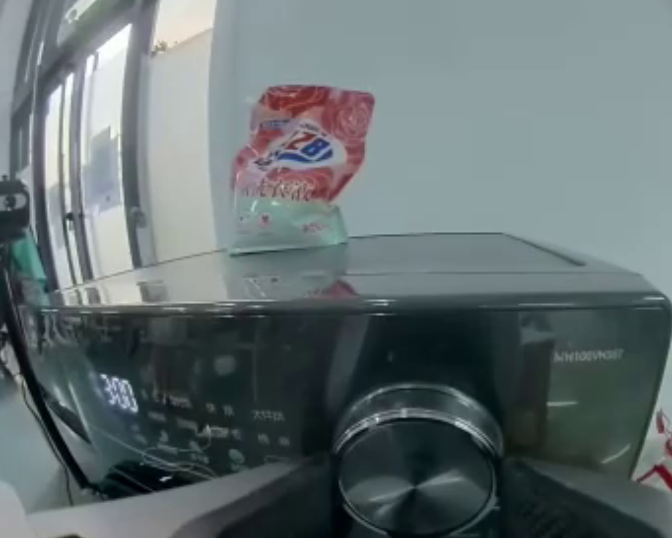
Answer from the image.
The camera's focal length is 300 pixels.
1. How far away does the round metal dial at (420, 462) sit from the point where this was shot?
approximately 7.8 cm
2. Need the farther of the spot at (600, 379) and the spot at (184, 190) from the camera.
the spot at (184, 190)
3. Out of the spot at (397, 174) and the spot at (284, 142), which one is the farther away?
the spot at (397, 174)
